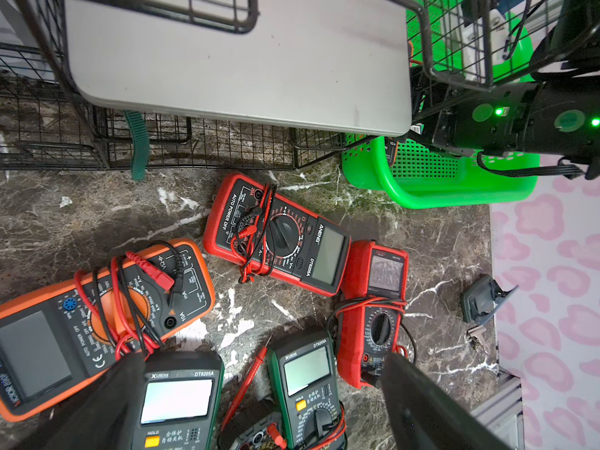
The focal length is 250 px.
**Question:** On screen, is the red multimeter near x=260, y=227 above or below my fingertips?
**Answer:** The red multimeter near x=260, y=227 appears above the fingertips in the image.

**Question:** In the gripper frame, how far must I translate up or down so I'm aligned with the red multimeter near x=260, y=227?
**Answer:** The up/down move of the end effector in its own frame that lines it up with the red multimeter near x=260, y=227 is 3.6 cm down.

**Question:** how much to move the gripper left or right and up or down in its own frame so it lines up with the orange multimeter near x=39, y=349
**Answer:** The alignment correction needed for the orange multimeter near x=39, y=349 in the gripper's frame is 16.9 cm to the left and 7.7 cm down.

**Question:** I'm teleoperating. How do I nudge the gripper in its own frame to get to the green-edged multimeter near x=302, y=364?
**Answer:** Shift 4.8 cm to the right, 19.1 cm down and 13.8 cm forward.

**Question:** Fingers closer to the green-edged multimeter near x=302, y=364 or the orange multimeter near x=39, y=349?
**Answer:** The orange multimeter sits closer.

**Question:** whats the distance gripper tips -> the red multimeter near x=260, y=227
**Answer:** Looks like 18.1 cm.

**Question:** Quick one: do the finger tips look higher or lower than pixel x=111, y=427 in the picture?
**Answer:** The finger tips are higher in the picture.

